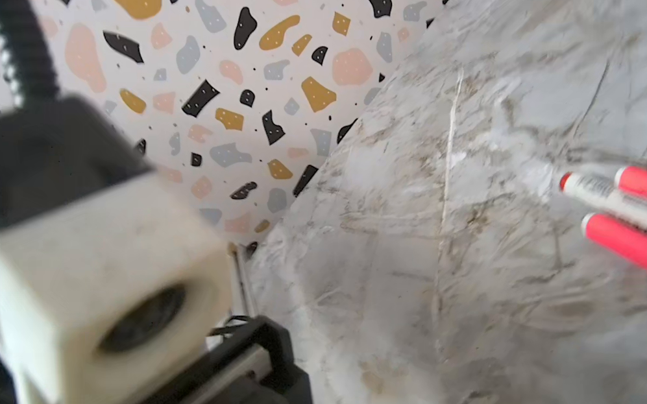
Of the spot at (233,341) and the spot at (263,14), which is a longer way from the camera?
The spot at (263,14)
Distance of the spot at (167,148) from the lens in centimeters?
66.6 centimetres
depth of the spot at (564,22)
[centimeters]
39.8 centimetres
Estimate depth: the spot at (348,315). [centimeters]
40.2 centimetres
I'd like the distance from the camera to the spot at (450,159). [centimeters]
41.6 centimetres
